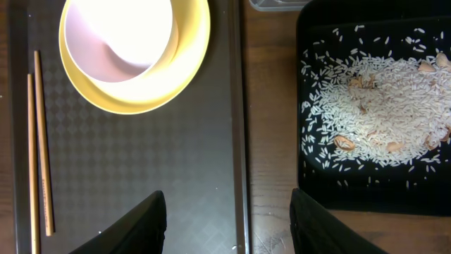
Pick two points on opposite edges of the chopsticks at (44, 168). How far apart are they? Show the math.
Actual size ~ 24.2 cm
Edges: (35, 51), (50, 236)
Size in pixels = sqrt((50 - 35)**2 + (236 - 51)**2) = 186 px
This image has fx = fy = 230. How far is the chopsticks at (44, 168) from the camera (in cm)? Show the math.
Depth = focal length * actual size / size in pixels = 230 * 24.2 / 186 = 29.9 cm
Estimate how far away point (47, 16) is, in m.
0.294
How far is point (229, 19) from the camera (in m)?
0.249
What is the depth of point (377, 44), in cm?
22.1
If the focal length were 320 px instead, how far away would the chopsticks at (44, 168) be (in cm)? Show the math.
Depth = focal length * actual size / size in pixels = 320 * 24.2 / 186 = 41.6 cm
